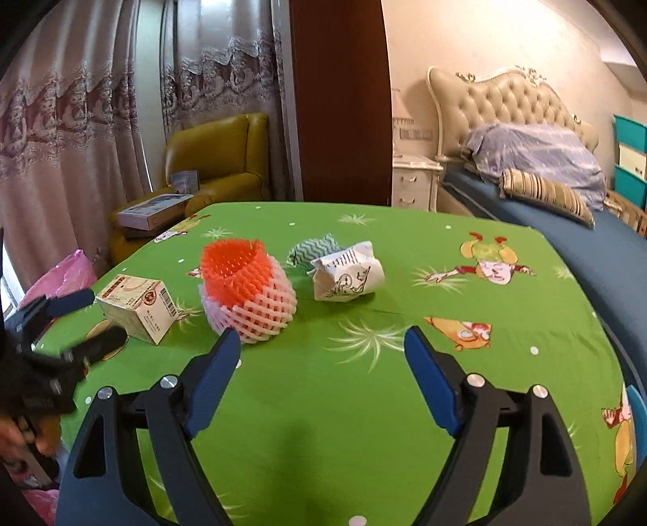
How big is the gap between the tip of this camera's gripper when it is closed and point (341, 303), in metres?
0.126

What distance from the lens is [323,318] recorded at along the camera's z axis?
239mm

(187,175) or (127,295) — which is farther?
(187,175)

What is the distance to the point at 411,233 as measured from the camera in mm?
376

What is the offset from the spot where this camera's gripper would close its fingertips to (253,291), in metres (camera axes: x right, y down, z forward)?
(-0.056, -0.016, 0.064)

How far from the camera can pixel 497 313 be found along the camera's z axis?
0.700ft

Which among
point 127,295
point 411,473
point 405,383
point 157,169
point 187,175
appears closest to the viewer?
point 411,473

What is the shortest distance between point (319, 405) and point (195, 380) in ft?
0.381

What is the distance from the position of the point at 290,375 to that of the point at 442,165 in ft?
6.109

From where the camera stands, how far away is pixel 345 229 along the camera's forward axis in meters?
0.405

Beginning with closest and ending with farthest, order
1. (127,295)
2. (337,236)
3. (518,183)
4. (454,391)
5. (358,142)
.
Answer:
(454,391) < (127,295) < (337,236) < (358,142) < (518,183)

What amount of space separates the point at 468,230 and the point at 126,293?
0.501 m

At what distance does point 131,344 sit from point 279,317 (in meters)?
0.187

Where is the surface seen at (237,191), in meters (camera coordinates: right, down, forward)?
(-0.426, -0.373, 1.148)

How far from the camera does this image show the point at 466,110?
1.326 metres

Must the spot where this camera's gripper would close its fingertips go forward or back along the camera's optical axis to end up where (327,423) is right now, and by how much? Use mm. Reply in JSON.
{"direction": "forward", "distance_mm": 21}

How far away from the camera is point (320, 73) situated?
546 mm

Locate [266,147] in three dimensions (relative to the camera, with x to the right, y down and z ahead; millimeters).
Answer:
(-379, -794, 1499)

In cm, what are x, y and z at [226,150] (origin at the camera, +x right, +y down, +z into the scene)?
(-61.1, -73.2, 137.6)

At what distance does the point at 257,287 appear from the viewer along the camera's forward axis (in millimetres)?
195

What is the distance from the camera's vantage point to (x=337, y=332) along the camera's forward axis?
0.729 feet

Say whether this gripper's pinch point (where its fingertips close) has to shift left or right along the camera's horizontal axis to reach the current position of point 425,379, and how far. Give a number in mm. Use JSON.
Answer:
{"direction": "right", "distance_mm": 40}

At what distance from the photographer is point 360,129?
0.626m

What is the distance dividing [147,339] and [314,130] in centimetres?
65.8

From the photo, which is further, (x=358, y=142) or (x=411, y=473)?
(x=358, y=142)

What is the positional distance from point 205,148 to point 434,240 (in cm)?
157.0

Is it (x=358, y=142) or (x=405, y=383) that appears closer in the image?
(x=405, y=383)
